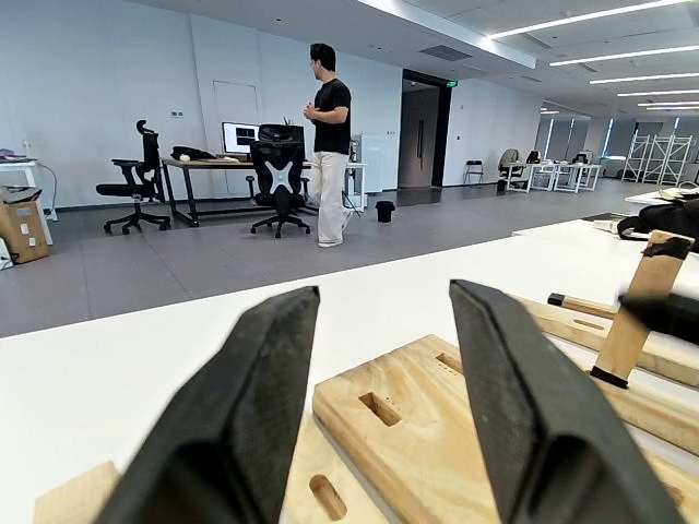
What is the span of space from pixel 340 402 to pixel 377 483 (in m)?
0.057

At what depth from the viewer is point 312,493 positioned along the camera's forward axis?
173 millimetres

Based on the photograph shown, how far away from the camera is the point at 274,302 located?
0.255 ft

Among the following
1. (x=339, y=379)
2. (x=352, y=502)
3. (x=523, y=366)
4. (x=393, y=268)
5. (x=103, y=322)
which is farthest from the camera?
(x=393, y=268)

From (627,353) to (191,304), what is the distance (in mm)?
438

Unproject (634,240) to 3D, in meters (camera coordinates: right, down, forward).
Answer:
(0.682, -0.099, 0.831)

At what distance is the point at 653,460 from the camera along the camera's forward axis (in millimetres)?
187

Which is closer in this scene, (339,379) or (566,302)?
(339,379)

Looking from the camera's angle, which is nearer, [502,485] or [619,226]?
[502,485]

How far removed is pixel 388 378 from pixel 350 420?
5.2 centimetres

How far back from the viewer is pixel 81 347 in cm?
32.0

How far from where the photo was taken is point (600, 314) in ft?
1.269

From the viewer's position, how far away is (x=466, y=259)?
24.72 inches

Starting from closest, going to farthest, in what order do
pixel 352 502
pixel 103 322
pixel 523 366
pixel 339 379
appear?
pixel 523 366
pixel 352 502
pixel 339 379
pixel 103 322

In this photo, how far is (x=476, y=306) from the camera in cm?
7.5

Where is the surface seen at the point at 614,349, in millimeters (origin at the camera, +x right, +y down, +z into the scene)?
(200, 55, 263)

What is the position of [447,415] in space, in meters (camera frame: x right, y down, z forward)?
(0.055, 0.088, 0.216)

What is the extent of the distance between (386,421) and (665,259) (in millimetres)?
218

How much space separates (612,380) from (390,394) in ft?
0.604

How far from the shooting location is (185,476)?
2.08 inches

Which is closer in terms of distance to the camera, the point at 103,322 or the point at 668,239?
the point at 668,239

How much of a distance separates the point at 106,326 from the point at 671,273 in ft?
1.641

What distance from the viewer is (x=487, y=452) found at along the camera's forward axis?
0.073 metres
